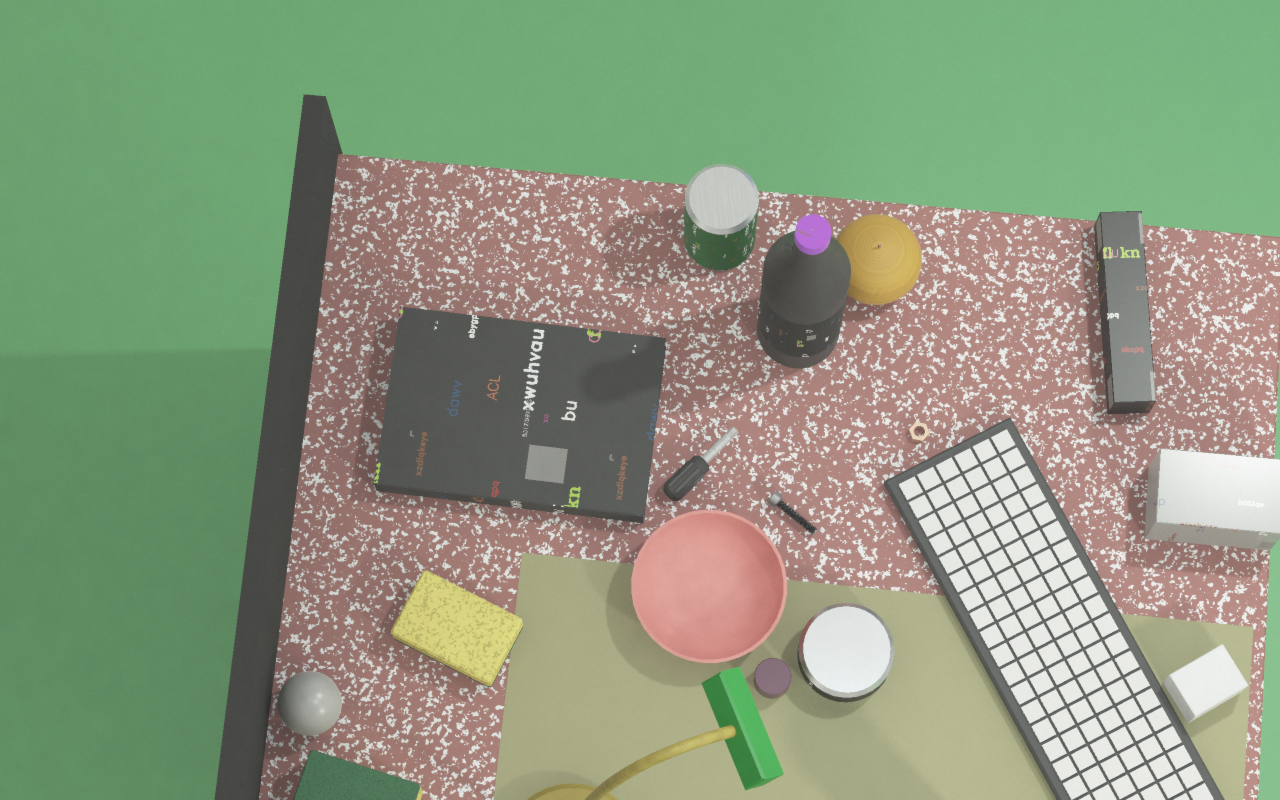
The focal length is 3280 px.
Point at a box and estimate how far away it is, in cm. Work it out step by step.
Pixel: (1124, 312)
Opposite edges: (1117, 212), (1132, 413)
Size in pixels = sqrt((1132 - 1117)**2 + (413 - 212)**2) = 202 px
Physical size ~ 18.6 cm
Depth = focal length * physical size / size in pixels = 3280 * 18.6 / 202 = 302.0 cm
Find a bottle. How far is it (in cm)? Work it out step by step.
Pixel: (803, 294)
Opposite edges: (761, 286), (846, 296)
Size in pixels = sqrt((846 - 761)**2 + (296 - 286)**2) = 86 px
Physical size ~ 7.4 cm
Depth = focal length * physical size / size in pixels = 3280 * 7.4 / 86 = 282.2 cm
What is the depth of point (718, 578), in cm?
294.7
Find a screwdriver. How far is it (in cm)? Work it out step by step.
Pixel: (695, 469)
Opposite edges: (668, 496), (735, 428)
Size in pixels = sqrt((735 - 668)**2 + (496 - 428)**2) = 95 px
Physical size ~ 8.9 cm
Depth = focal length * physical size / size in pixels = 3280 * 8.9 / 95 = 307.3 cm
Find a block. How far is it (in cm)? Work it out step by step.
Pixel: (1205, 683)
Opposite edges: (1175, 701), (1235, 665)
Size in pixels = sqrt((1235 - 1175)**2 + (701 - 665)**2) = 70 px
Physical size ~ 6.2 cm
Depth = focal length * physical size / size in pixels = 3280 * 6.2 / 70 = 290.5 cm
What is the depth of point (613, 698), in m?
2.92
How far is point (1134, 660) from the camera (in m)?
2.91
